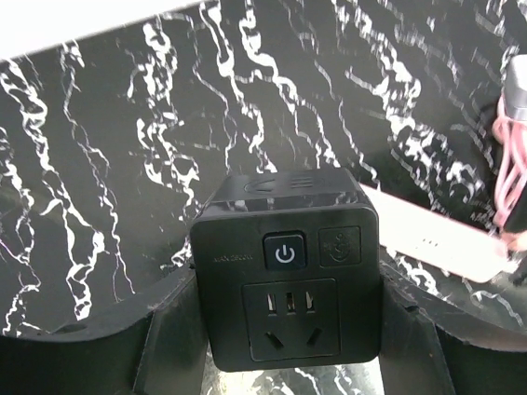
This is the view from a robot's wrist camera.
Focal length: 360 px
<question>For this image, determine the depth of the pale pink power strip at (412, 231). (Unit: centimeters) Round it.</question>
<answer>36 centimeters.</answer>
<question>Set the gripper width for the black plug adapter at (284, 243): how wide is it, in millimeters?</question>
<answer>59 millimeters.</answer>
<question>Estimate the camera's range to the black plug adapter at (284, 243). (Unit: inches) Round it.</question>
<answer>4 inches.</answer>
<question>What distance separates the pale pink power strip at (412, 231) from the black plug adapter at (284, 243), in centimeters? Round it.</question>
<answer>27 centimeters.</answer>
